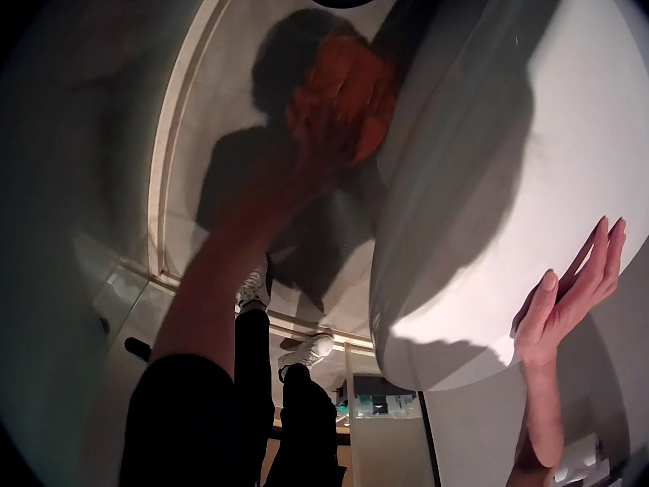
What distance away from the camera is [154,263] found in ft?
2.175

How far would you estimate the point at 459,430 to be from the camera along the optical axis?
562 mm

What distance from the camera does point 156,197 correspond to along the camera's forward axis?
52.8 centimetres

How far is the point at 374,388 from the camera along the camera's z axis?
1.025 metres

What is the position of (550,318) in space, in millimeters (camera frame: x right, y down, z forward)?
(214, 72, 156)

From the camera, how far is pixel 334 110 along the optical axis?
44.6 cm

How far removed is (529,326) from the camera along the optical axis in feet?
0.539

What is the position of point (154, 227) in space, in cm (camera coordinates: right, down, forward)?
(-47.8, -4.5, 57.9)

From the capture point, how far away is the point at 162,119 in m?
0.419

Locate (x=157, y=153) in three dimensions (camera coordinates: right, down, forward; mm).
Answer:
(-394, -210, 461)

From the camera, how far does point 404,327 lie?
0.184m

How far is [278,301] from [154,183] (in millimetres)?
501

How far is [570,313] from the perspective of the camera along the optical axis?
137 mm

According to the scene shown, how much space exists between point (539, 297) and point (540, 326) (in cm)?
3.1
